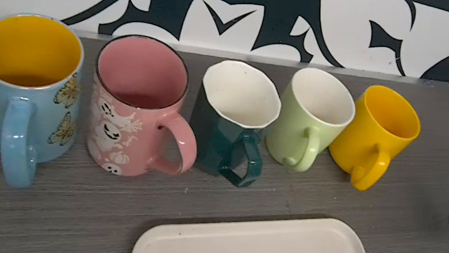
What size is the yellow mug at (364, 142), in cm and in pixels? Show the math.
True size ≈ 12.0 cm
Endpoints: (341, 168), (405, 98)
Size in the image = √((405 − 341)² + (168 − 98)²) = 95 px
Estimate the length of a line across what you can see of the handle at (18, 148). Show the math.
True size ≈ 7.2 cm
Endpoints: (18, 97), (18, 187)
Size in the image = 187 − 97 = 90 px
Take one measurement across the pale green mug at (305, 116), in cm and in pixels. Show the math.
True size ≈ 12.0 cm
Endpoints: (271, 155), (338, 80)
Size in the image = √((338 − 271)² + (155 − 80)²) = 101 px
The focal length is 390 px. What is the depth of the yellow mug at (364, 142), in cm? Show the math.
Distance from the camera = focal length × true size ÷ size in the image = 390 × 12.0 ÷ 95 = 49.3 cm
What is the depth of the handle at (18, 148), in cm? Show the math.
Distance from the camera = focal length × true size ÷ size in the image = 390 × 7.2 ÷ 90 = 31.2 cm
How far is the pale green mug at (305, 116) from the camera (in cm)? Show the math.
Distance from the camera = focal length × true size ÷ size in the image = 390 × 12.0 ÷ 101 = 46.3 cm
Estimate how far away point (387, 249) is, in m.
0.483
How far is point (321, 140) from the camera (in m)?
0.441
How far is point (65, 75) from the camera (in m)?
0.373
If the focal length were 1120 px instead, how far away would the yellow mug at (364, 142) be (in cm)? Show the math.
Distance from the camera = focal length × true size ÷ size in the image = 1120 × 12.0 ÷ 95 = 141.5 cm
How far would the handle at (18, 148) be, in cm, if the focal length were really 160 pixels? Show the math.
Distance from the camera = focal length × true size ÷ size in the image = 160 × 7.2 ÷ 90 = 12.8 cm
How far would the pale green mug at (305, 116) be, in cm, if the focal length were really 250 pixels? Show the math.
Distance from the camera = focal length × true size ÷ size in the image = 250 × 12.0 ÷ 101 = 29.7 cm
